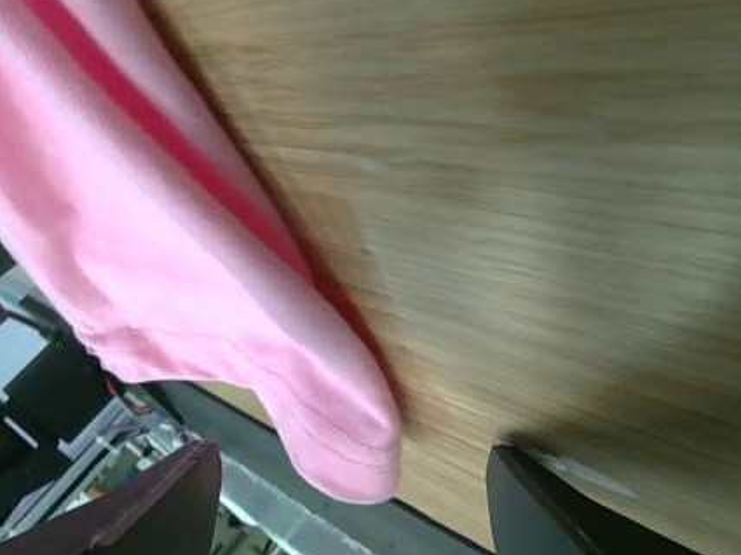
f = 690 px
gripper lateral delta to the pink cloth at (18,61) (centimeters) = left by 5.4
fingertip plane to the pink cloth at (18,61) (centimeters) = 2.7
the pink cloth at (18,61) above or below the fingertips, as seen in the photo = above
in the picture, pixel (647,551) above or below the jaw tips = below
